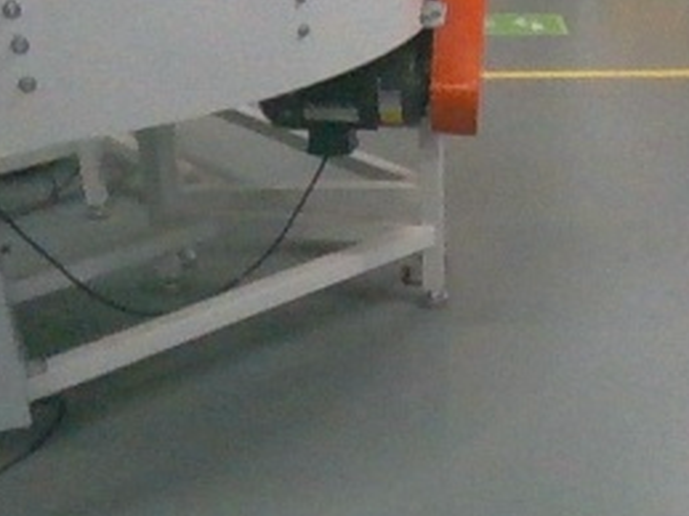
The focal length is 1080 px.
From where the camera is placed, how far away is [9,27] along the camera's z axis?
52.89 inches

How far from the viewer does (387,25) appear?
1.720m

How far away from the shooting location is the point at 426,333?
2136 millimetres

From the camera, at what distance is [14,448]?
1885mm
